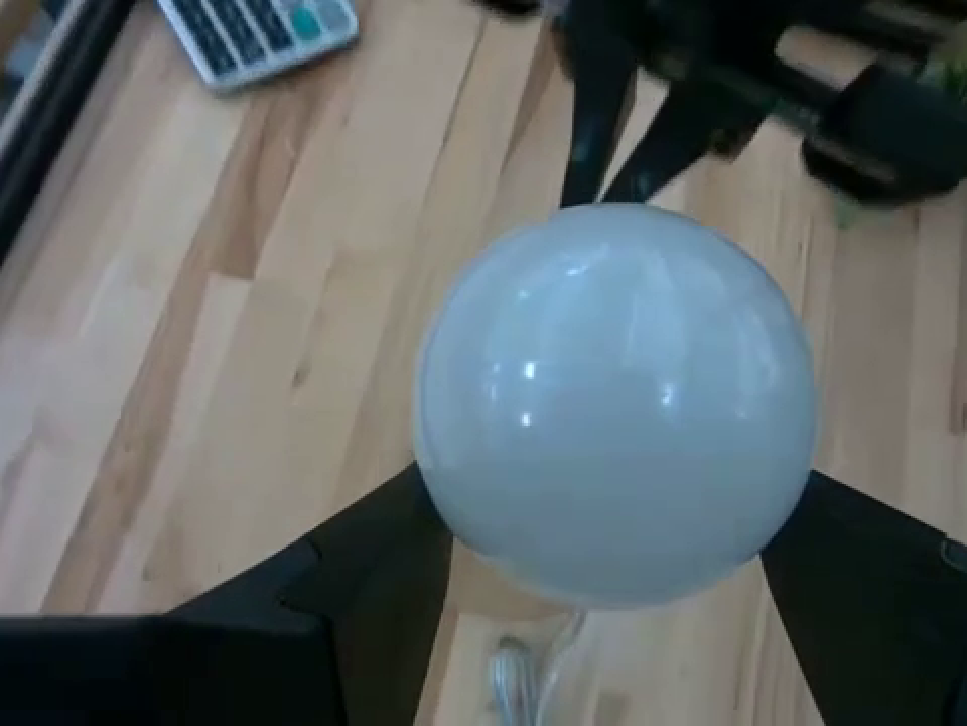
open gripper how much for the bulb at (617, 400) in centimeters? 5.4 cm
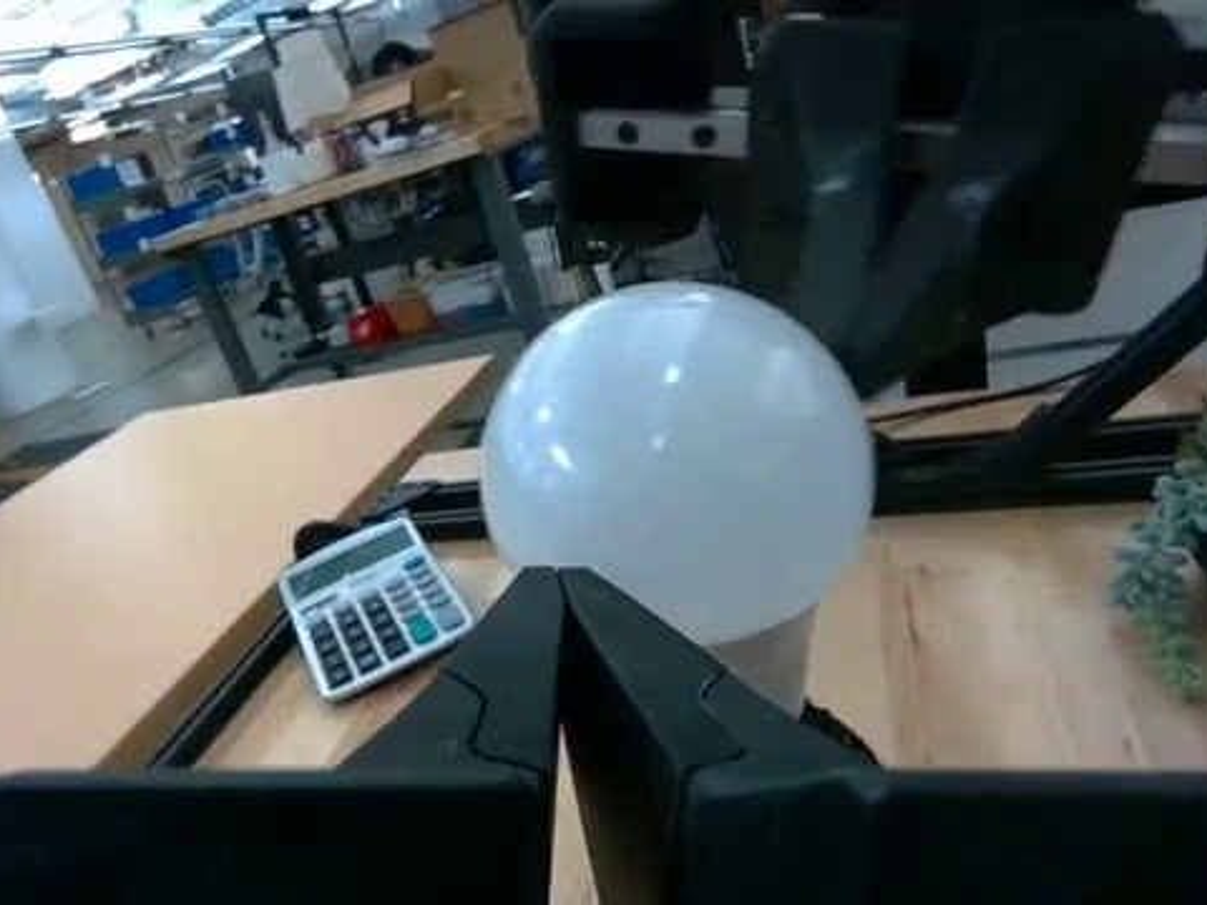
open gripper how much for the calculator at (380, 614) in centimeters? 11.9 cm
